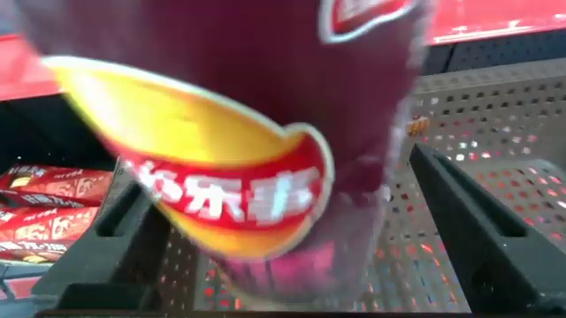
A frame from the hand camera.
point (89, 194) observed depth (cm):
48.7
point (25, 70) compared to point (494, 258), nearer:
point (494, 258)
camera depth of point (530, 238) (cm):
7.5
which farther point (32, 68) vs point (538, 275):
point (32, 68)
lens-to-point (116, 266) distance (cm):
6.7
